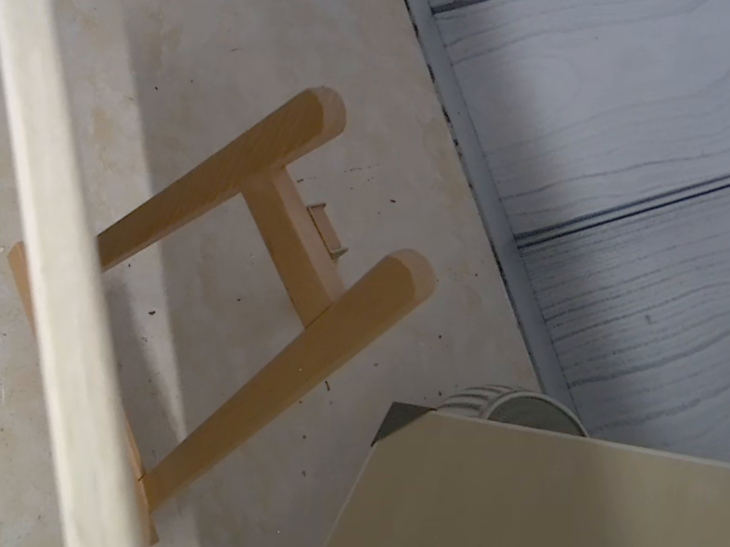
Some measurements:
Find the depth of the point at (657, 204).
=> 19.8 in.
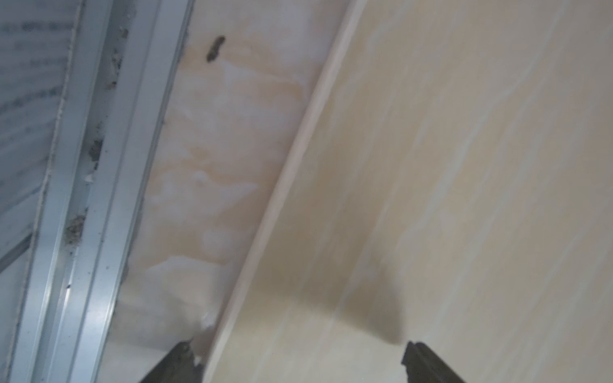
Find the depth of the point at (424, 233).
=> 4.0 in.
